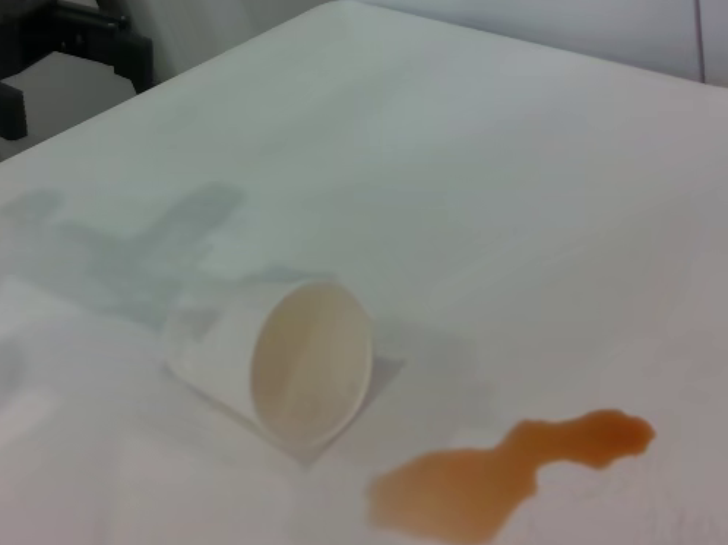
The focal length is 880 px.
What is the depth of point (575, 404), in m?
0.382
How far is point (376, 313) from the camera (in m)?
0.472
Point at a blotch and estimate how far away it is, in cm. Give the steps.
Position in the image: (510, 475)
Endpoints: (377, 525), (654, 431)
Span in pixels = √((654 − 377)² + (525 − 431)²) = 293 px
Actual span ≈ 11.7 cm
Depth = focal length × actual span / span in pixels = 880 × 11.7 / 293 = 35.1 cm
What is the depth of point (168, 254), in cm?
58.9
